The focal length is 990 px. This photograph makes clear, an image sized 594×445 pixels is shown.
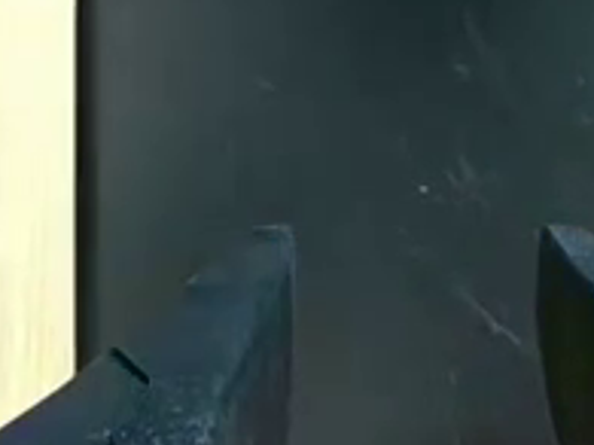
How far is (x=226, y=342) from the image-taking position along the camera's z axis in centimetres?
7.7

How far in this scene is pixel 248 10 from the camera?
33.0cm

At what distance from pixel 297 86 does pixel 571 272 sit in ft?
0.796

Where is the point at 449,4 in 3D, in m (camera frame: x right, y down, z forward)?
(0.054, -0.076, 0.340)

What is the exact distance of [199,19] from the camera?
1.076ft

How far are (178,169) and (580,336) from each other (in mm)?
241

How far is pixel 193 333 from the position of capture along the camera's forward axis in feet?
0.263

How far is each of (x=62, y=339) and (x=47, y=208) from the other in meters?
0.036

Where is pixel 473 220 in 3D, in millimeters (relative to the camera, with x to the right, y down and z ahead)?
(60, -1, 336)

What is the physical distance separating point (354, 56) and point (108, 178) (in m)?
0.091

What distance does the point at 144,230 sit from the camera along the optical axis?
1.053 feet

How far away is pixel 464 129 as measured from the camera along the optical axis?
1.108 ft

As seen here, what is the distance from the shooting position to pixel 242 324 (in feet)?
0.266

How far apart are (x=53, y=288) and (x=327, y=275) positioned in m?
0.092

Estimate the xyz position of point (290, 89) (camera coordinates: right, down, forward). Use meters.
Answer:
(-0.002, -0.045, 0.330)

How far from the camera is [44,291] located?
0.903 ft

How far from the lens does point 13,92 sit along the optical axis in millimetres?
277

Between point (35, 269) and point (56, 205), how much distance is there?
0.059 feet
